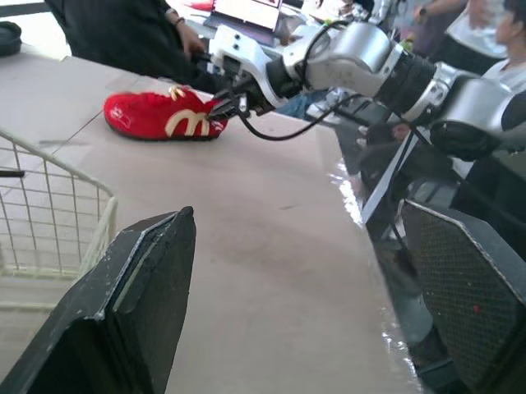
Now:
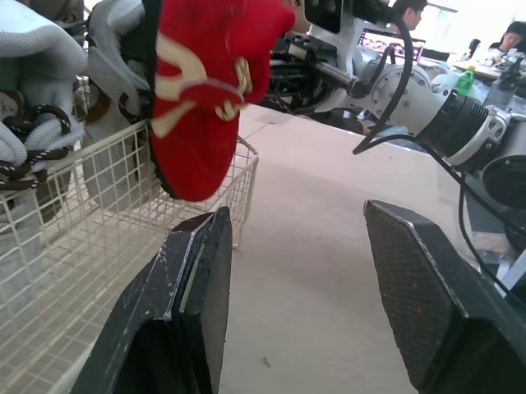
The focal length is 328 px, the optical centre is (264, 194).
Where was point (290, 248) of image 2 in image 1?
hidden
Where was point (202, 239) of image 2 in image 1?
on the gripper
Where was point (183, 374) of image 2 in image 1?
on the gripper
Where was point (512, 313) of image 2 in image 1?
on the gripper
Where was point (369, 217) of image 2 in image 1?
on the gripper
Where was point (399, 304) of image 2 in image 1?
on the gripper
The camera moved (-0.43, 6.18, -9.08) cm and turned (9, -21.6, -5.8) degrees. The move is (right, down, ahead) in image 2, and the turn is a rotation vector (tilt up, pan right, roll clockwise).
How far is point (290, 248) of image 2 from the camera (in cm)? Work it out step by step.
Match in image 1: hidden, so can't triangulate
Depth by eye ≈ 34.4 cm
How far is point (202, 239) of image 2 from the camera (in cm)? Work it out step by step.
Match in image 1: it moves with the camera, so can't triangulate
Depth by eye ≈ 7.4 cm
